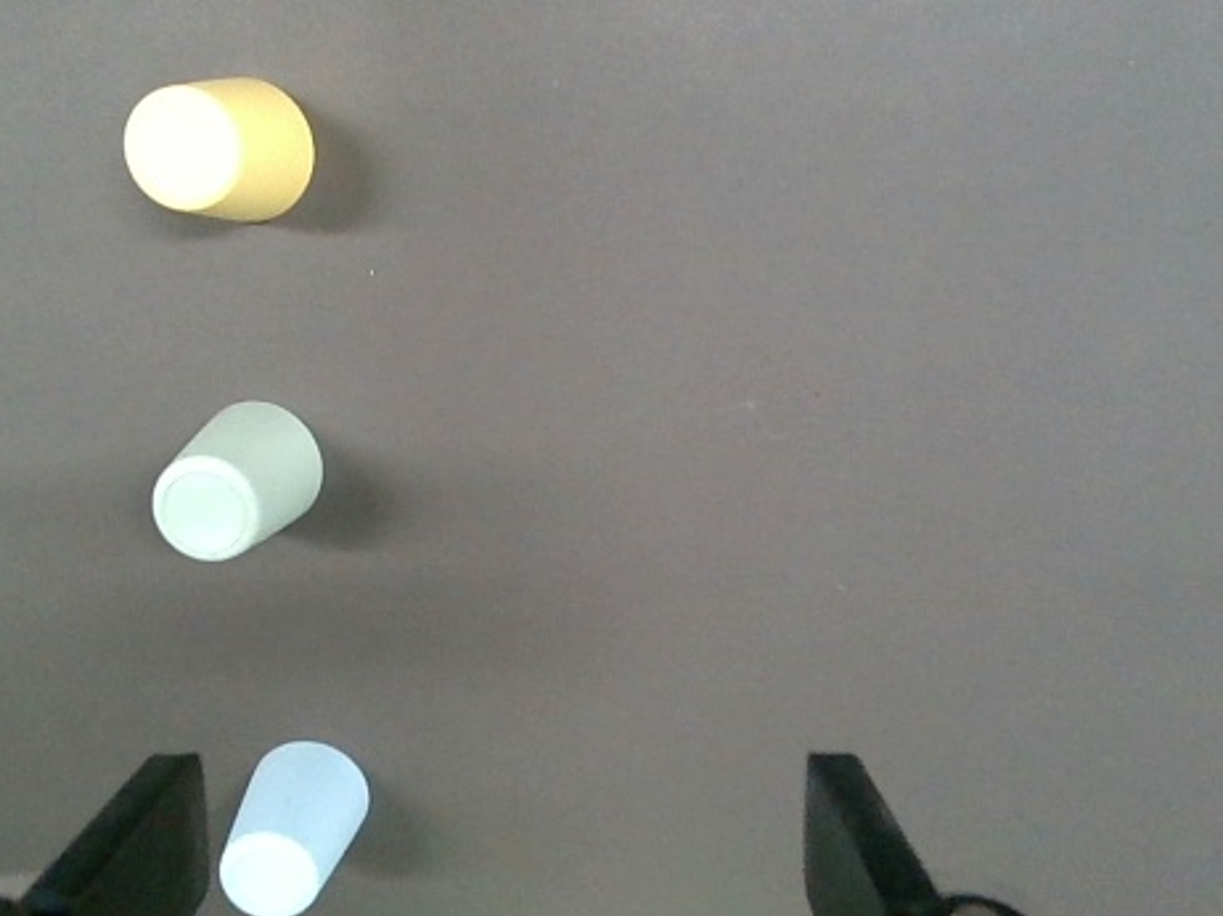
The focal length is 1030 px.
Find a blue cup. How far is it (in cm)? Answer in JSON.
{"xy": [295, 829], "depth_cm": 57.3}
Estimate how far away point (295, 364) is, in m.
0.582
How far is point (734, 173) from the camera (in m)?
0.542
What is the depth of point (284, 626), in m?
0.625
